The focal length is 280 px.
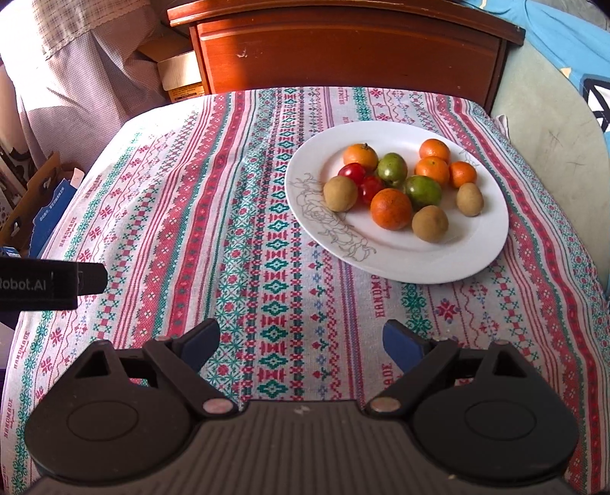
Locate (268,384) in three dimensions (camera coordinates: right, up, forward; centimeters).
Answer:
(-1.9, -7.4, 15.0)

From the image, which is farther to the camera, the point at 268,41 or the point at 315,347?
the point at 268,41

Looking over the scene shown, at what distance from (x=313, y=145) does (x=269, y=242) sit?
0.372 feet

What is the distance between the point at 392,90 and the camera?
0.328 m

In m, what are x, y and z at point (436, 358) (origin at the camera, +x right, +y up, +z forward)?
(0.040, -0.030, 0.073)

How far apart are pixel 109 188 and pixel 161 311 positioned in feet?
0.623

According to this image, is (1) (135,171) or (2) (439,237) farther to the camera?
(1) (135,171)

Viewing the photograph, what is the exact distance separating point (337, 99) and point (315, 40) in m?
0.090

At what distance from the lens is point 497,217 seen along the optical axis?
198mm

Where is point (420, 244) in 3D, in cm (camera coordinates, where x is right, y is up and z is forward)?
(8.8, 0.8, 19.7)

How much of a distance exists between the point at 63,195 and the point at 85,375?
0.526 metres

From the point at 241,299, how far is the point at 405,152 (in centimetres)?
21.3

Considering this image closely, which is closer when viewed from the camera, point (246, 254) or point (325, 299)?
point (325, 299)

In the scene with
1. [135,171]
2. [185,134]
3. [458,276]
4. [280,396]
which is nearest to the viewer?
[280,396]

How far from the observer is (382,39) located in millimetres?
277

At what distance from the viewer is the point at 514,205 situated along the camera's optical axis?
0.218m

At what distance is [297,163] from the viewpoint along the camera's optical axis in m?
0.243

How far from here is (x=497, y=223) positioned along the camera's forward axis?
19.5 cm

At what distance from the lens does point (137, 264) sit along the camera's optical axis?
20.8 centimetres

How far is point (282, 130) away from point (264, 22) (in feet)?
0.542

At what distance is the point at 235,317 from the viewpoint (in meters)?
0.178

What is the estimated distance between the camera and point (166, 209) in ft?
0.792

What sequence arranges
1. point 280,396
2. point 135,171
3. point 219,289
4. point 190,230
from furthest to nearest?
point 135,171 > point 190,230 > point 219,289 > point 280,396
